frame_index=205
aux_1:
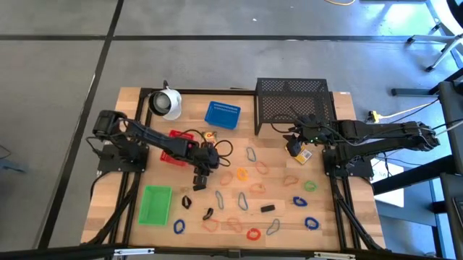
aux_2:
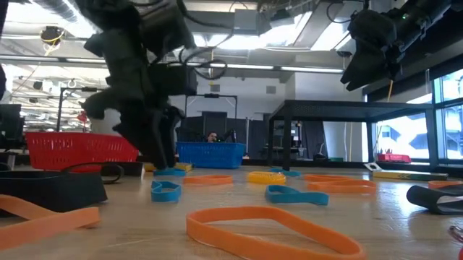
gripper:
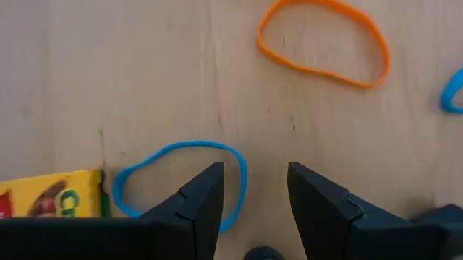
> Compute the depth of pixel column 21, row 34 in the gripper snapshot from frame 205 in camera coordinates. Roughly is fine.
13 cm
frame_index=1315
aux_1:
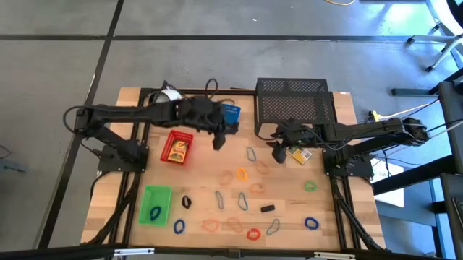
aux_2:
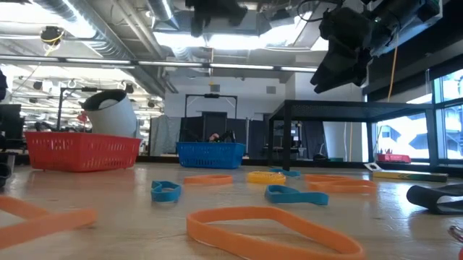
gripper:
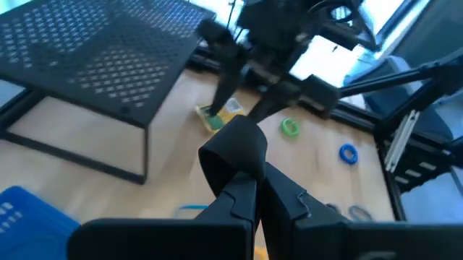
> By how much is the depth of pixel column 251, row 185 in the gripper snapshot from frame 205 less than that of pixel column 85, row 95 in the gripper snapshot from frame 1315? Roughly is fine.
14 cm
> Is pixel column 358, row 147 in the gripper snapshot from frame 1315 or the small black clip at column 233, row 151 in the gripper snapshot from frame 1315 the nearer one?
the small black clip at column 233, row 151 in the gripper snapshot from frame 1315
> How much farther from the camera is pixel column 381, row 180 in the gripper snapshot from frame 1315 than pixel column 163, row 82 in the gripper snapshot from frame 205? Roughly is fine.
41 cm
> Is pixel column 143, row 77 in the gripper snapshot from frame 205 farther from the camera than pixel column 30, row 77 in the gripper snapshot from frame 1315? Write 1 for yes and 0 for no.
0
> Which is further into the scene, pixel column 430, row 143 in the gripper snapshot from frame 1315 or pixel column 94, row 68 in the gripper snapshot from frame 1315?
pixel column 430, row 143 in the gripper snapshot from frame 1315
